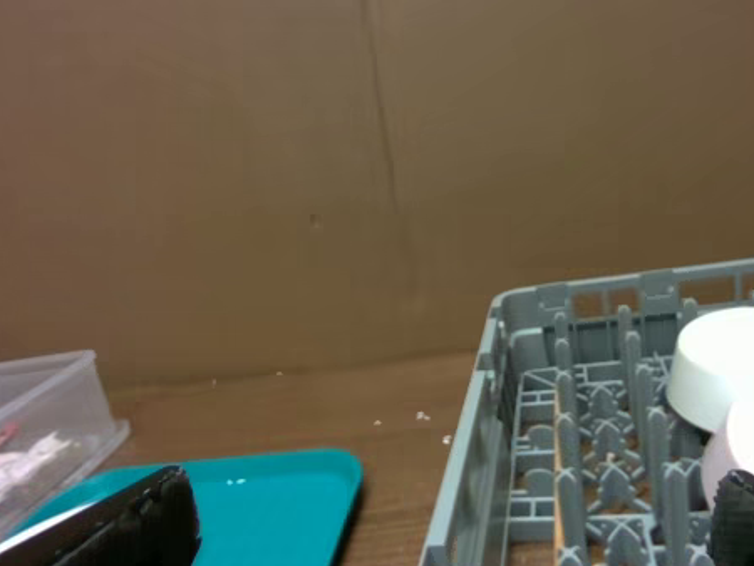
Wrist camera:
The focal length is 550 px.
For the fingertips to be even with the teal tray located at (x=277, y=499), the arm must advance 10.6 inches.
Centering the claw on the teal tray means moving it 5.9 inches to the left and 10.7 inches down.
